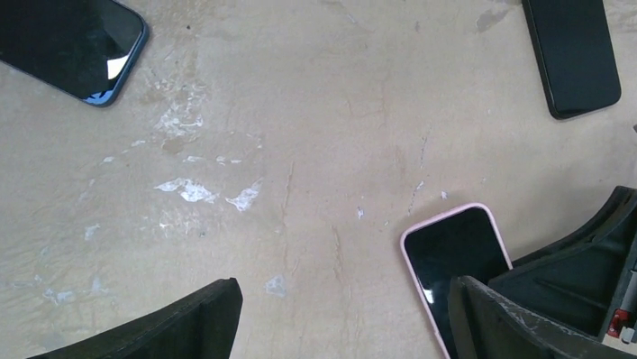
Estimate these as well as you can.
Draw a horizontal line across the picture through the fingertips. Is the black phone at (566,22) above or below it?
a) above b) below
a)

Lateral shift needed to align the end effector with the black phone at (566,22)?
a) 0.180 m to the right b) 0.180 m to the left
a)

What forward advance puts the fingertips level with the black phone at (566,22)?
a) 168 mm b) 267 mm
b)

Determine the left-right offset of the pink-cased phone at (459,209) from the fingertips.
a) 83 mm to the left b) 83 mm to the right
b)

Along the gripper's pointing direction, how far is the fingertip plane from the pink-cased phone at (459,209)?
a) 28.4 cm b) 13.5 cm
b)

